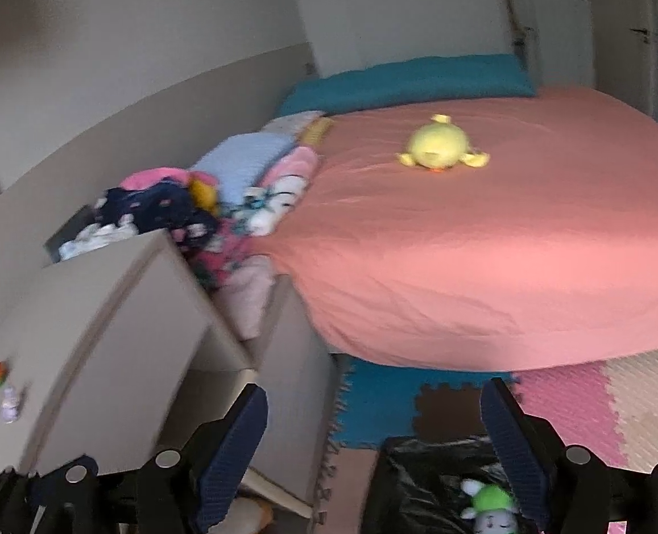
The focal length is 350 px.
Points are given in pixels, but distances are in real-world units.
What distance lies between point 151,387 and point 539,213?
79.4 cm

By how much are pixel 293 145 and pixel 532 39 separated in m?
3.121

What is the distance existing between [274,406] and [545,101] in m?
1.666

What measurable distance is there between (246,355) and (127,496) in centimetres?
58.0

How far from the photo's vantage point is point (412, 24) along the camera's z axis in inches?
84.18

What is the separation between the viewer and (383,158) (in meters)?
1.095

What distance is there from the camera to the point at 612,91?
188.7 cm

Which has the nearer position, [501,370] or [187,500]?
[187,500]

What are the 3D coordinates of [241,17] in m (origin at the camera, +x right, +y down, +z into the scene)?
(-0.503, -1.316, 1.465)

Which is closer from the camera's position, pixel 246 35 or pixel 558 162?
pixel 558 162

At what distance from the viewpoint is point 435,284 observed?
2.388 feet

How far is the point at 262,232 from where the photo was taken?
2.857 ft

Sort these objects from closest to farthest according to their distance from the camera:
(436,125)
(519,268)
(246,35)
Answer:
(519,268) < (436,125) < (246,35)

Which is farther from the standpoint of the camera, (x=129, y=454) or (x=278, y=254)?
(x=278, y=254)

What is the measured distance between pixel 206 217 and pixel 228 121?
0.865 m

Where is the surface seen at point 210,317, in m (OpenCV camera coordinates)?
(-0.190, 0.077, 0.533)

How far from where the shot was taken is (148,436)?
0.370 m

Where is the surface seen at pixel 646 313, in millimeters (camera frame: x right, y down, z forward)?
(771, 96, 589)

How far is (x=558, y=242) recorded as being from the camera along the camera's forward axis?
2.015 ft

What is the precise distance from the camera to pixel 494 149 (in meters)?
0.964

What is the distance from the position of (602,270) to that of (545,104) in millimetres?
1077

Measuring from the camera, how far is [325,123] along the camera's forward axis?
1540 millimetres

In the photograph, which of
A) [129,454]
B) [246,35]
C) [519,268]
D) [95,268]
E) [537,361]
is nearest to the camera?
[129,454]
